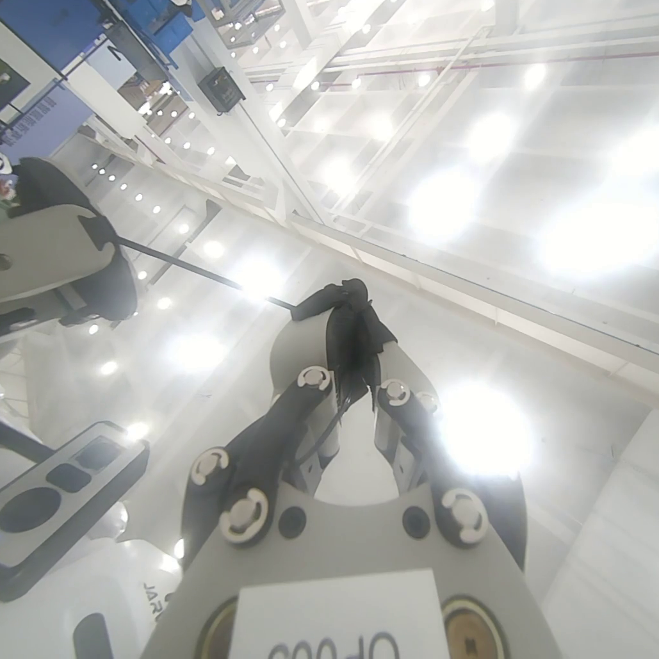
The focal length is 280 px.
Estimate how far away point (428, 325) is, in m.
5.299
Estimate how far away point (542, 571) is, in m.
3.817
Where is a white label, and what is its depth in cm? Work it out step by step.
Position in the image: (389, 615)
Endpoints: (237, 614), (441, 614)
Size in pixels = 441 − 237 = 204 px
True size ≈ 3.5 cm
Distance = focal length × true size ÷ size in pixels = 280 × 3.5 ÷ 204 = 4.8 cm
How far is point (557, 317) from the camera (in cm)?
405.8
